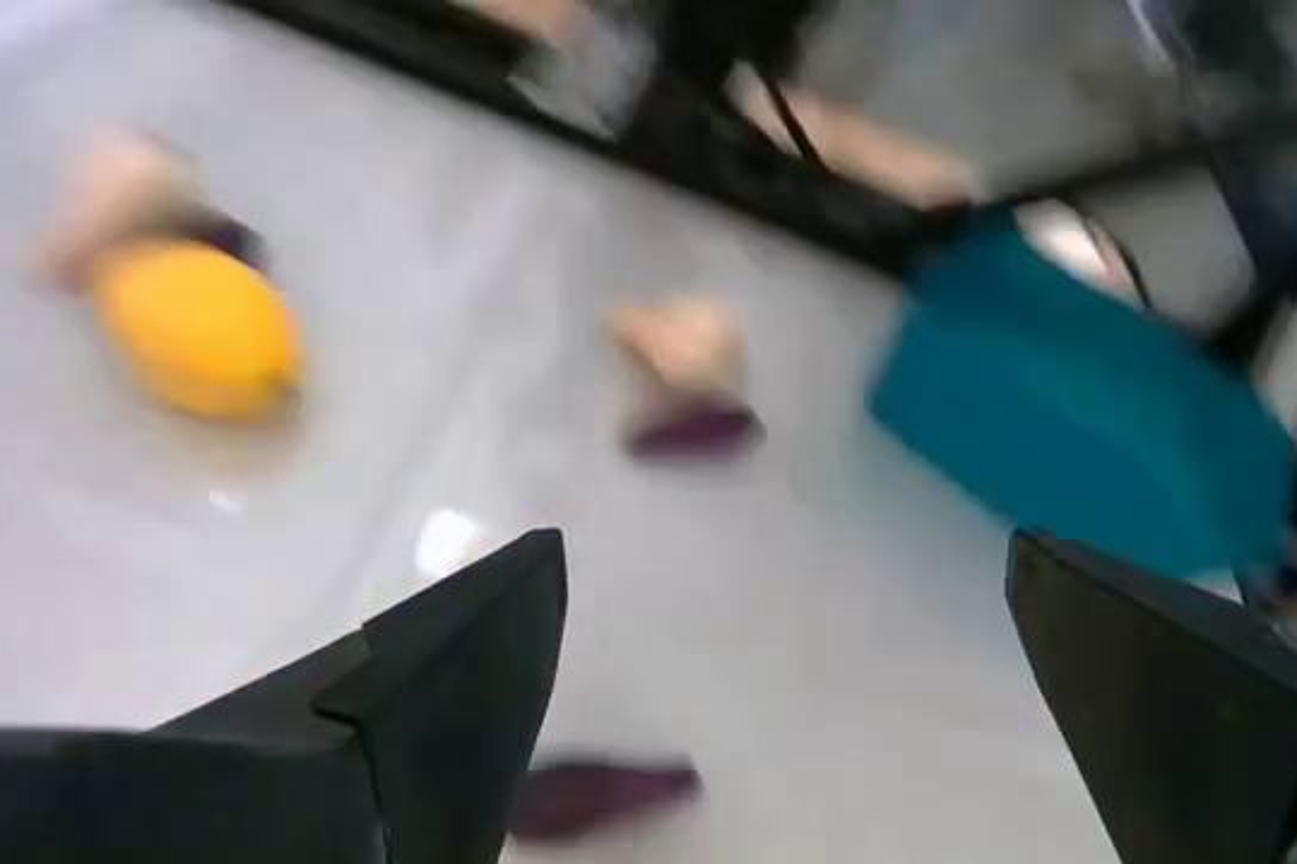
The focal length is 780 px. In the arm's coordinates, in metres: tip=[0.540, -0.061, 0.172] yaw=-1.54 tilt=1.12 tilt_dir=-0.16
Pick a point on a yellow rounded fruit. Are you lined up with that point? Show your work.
Yellow rounded fruit: at (193, 311)
Going straight down, the gripper lands: below the picture
Error right in the picture ≈ -0.147 m
Error up in the picture ≈ 0.142 m
Picture right, in the arm's axes = (cos(yaw), sin(yaw)) = (cos(-1.54), sin(-1.54)) = (0.031, -1.000)
Picture up, in the arm's axes = (-sin(yaw), cos(yaw)) = (1.000, 0.031)
Move = error right × picture right + error up × picture up = -0.147 × (0.031, -1.000) + 0.142 × (1.000, 0.031) = (0.137, 0.151) m
New position = tip + move = (0.540, -0.061) + (0.137, 0.151) = (0.677, 0.090) m
Distance to move = √(0.137² + 0.151²) = 0.204 m
Lined up (within 0.02 m)? 0.204 ≥ 0.02, so no
